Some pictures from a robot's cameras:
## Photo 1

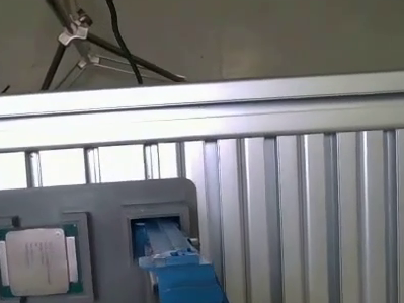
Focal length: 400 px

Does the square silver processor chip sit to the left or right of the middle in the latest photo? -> left
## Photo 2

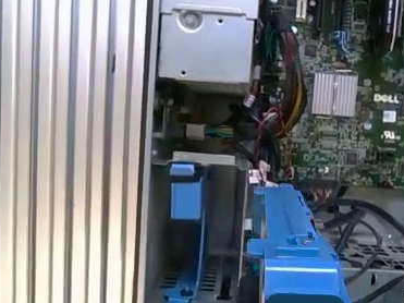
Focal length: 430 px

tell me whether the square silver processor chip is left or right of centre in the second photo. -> right
